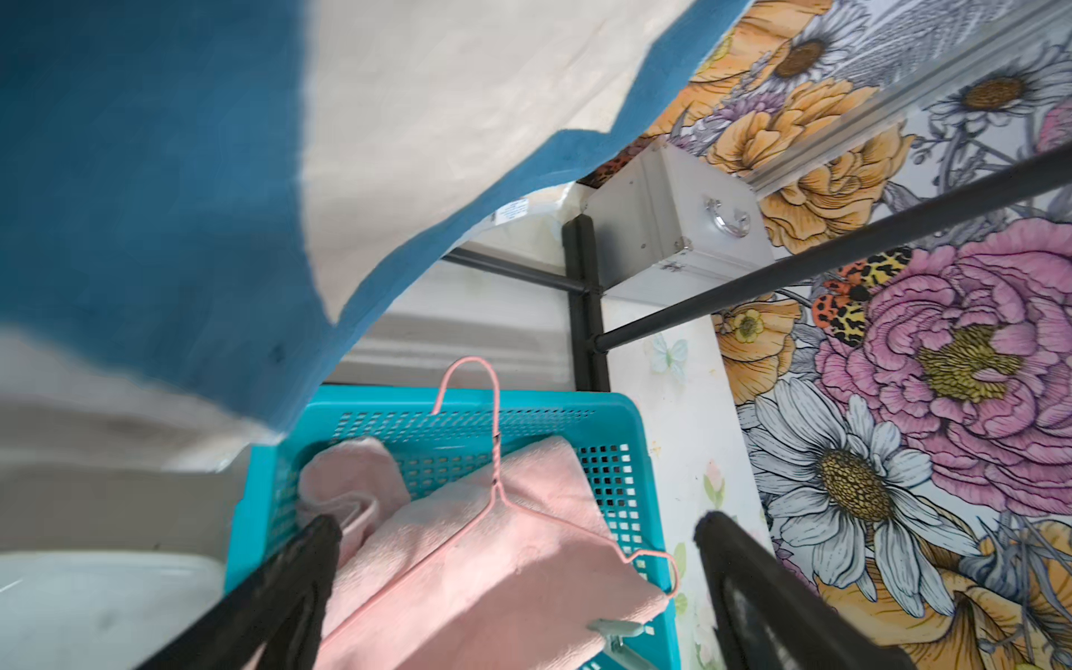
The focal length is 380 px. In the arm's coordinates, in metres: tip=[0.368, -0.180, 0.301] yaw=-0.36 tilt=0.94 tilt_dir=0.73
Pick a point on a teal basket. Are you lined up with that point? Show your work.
Teal basket: pixel (441, 448)
Where the gripper would land if lowered vertically: (356, 488)
Offset right in the image ≈ 0.087 m
Offset up in the image ≈ 0.031 m
Image right, in the arm's axes = (cos(yaw), sin(yaw)) = (cos(-0.36), sin(-0.36)) = (0.936, -0.352)
Image up, in the arm's axes = (-sin(yaw), cos(yaw)) = (0.352, 0.936)
Move = offset right · image right + offset up · image up = 0.087 · (0.936, -0.352) + 0.031 · (0.352, 0.936) = (0.092, -0.002) m
Target = tip + move = (0.368, -0.180) + (0.092, -0.002) = (0.460, -0.182) m
Distance to move = √(0.092² + (-0.002)²) = 0.092 m
Lined up (within 0.02 m)? 0.092 ≥ 0.02, so no
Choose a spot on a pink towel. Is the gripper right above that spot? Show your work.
Pink towel: pixel (500, 606)
Where the gripper would land if lowered vertically: (356, 488)
Offset right in the image ≈ 0.128 m
Offset up in the image ≈ -0.092 m
Image right, in the arm's axes = (cos(yaw), sin(yaw)) = (cos(-0.36), sin(-0.36)) = (0.936, -0.352)
Image up, in the arm's axes = (-sin(yaw), cos(yaw)) = (0.352, 0.936)
Move = offset right · image right + offset up · image up = 0.128 · (0.936, -0.352) + (-0.092) · (0.352, 0.936) = (0.087, -0.131) m
Target = tip + move = (0.368, -0.180) + (0.087, -0.131) = (0.455, -0.311) m
Distance to move = √(0.087² + (-0.131)²) = 0.157 m
Lined up (within 0.02 m)? 0.157 ≥ 0.02, so no
